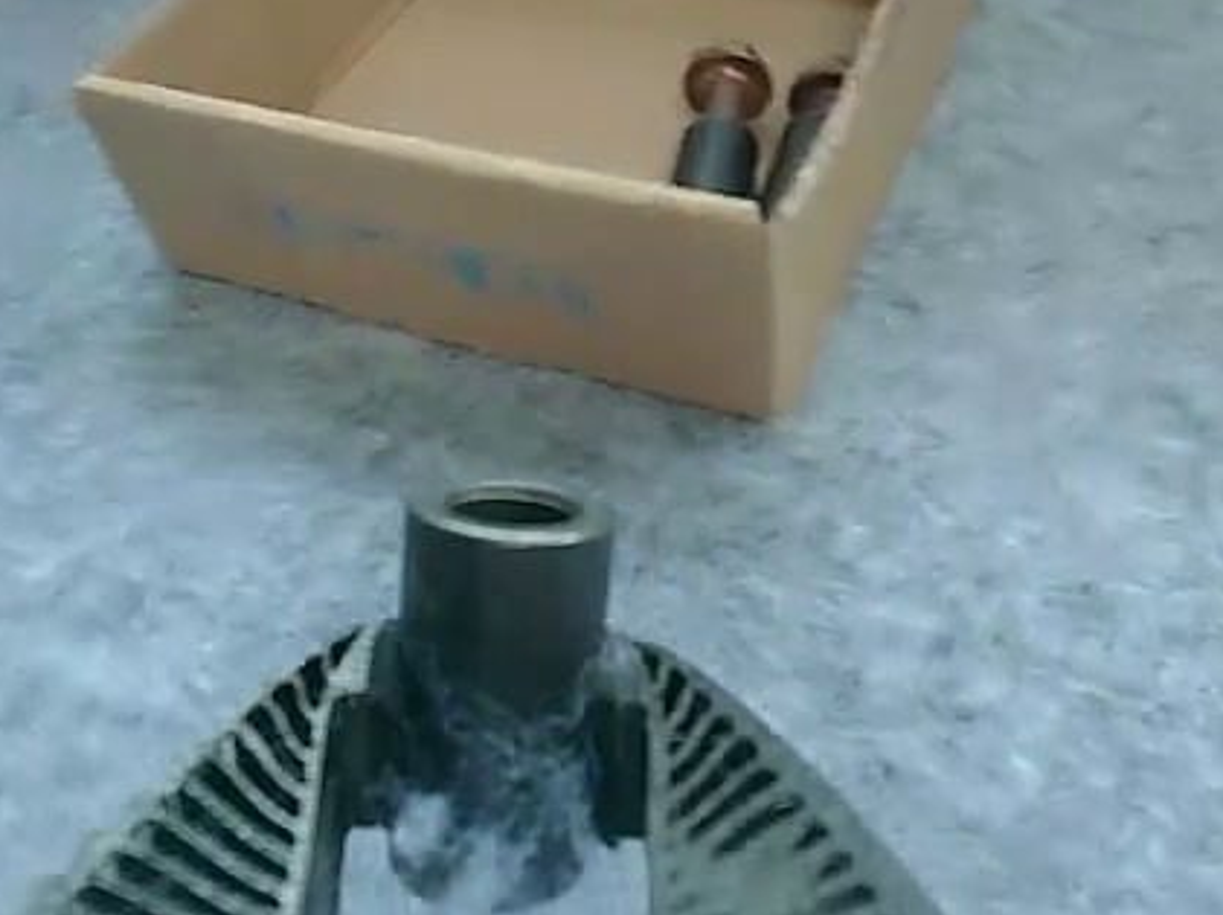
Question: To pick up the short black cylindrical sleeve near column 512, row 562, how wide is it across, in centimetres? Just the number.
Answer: 1.7

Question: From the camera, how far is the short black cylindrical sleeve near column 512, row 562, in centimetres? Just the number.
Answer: 10.6

